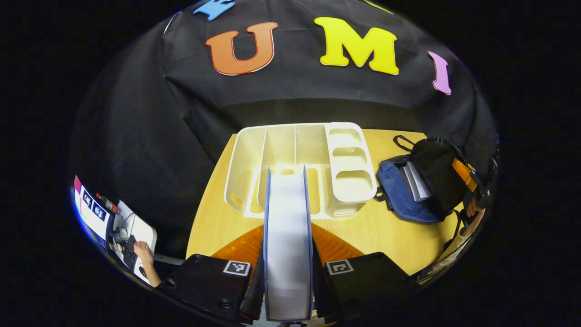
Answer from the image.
Q: Which lies at a shorter distance from the camera: the surface at (200, 82) or the surface at (217, 160)?
A: surface at (200, 82)
Q: Would you say the surface at (201, 157) sits under 2 m away from the camera? Reply YES or NO.
A: YES.
Q: Say how far the surface at (397, 212) is from the surface at (201, 157). Use m. Round it.
A: 1.00
Q: The surface at (258, 92) is it farther from camera than the surface at (220, 199)? Reply YES or NO.
A: YES.
